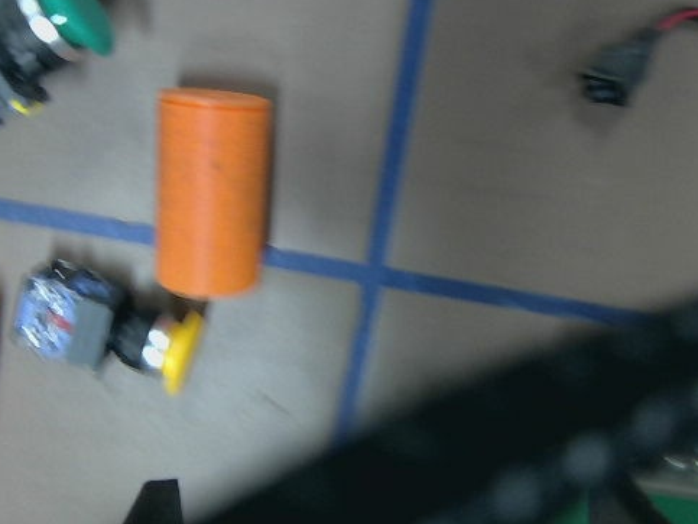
Along the camera's viewing axis, the spot at pixel (139, 479) is 338 mm out.
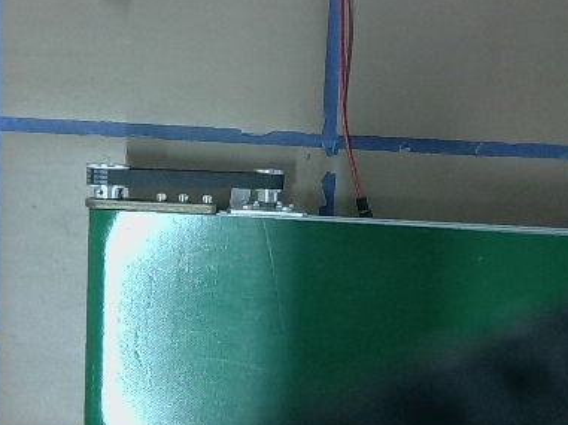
Along the camera's viewing axis, the spot at pixel (29, 215) is 488 mm out.
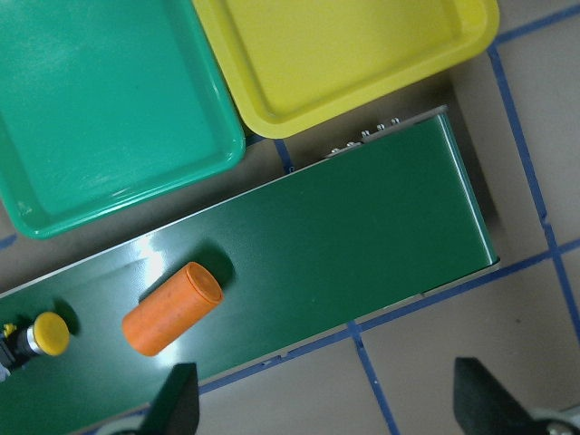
Along the camera's viewing axis, the spot at pixel (111, 64) is 425 mm out.
